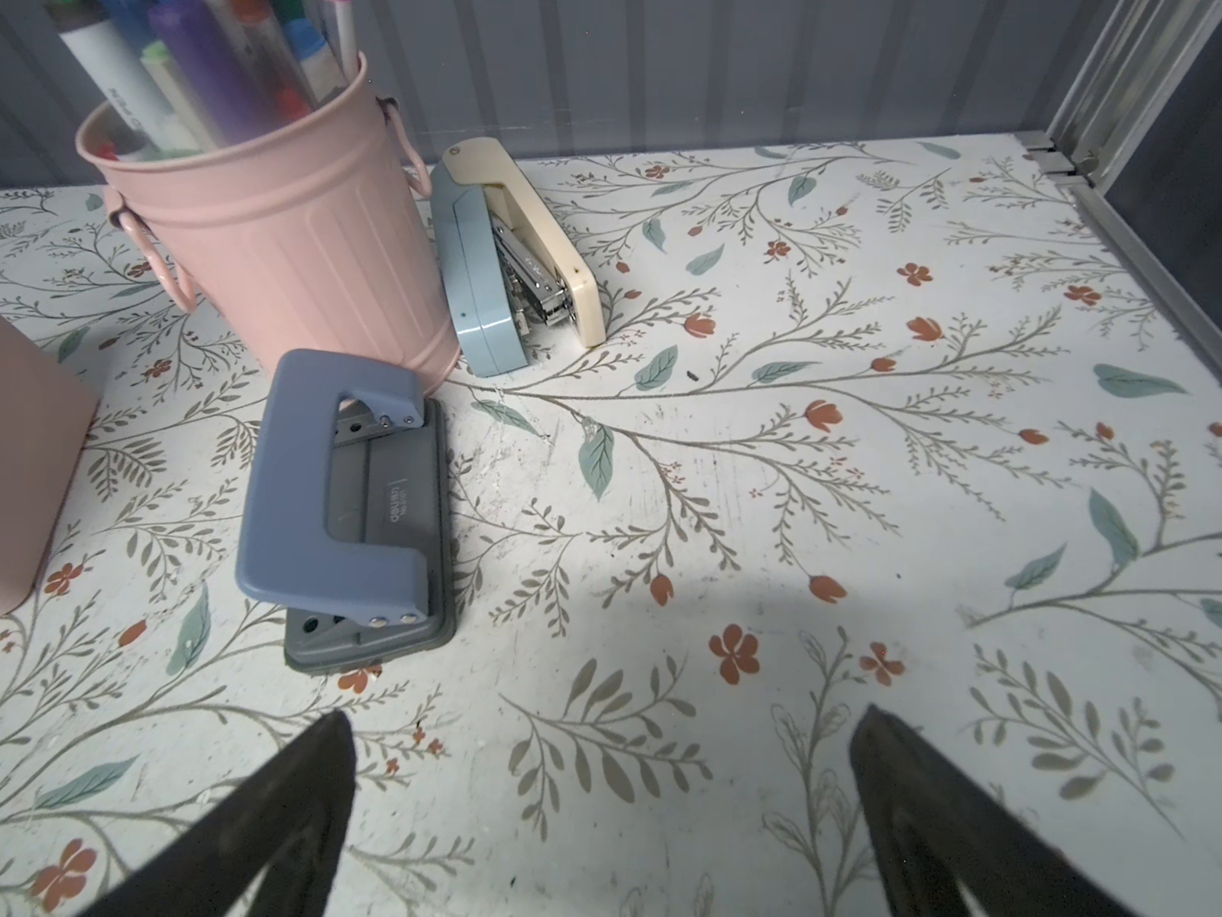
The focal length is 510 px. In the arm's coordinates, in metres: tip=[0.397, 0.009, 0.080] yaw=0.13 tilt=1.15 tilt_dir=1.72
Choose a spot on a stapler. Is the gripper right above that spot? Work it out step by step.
Stapler: pixel (513, 255)
Going straight down, the gripper lands at: (630, 801)
Offset right in the image ≈ -0.053 m
Offset up in the image ≈ 0.210 m
Image right, in the arm's axes = (cos(yaw), sin(yaw)) = (cos(0.13), sin(0.13)) = (0.992, 0.130)
Image up, in the arm's axes = (-sin(yaw), cos(yaw)) = (-0.130, 0.992)
Move = offset right * image right + offset up * image up = -0.053 * (0.992, 0.130) + 0.210 * (-0.130, 0.992) = (-0.080, 0.201) m
Goal = tip + move = (0.397, 0.009) + (-0.080, 0.201) = (0.317, 0.210) m
Length of the move = sqrt((-0.080)^2 + 0.201^2) = 0.216 m
Lined up (within 0.02 m)? 0.216 >= 0.02, so no
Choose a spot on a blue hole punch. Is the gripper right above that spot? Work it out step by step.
Blue hole punch: pixel (346, 509)
Going straight down, the gripper lands at: (630, 801)
Offset right in the image ≈ -0.110 m
Offset up in the image ≈ 0.090 m
Image right, in the arm's axes = (cos(yaw), sin(yaw)) = (cos(0.13), sin(0.13)) = (0.992, 0.130)
Image up, in the arm's axes = (-sin(yaw), cos(yaw)) = (-0.130, 0.992)
Move = offset right * image right + offset up * image up = -0.110 * (0.992, 0.130) + 0.090 * (-0.130, 0.992) = (-0.121, 0.075) m
Goal = tip + move = (0.397, 0.009) + (-0.121, 0.075) = (0.276, 0.084) m
Length of the move = sqrt((-0.121)^2 + 0.075^2) = 0.142 m
Lined up (within 0.02 m)? 0.142 >= 0.02, so no
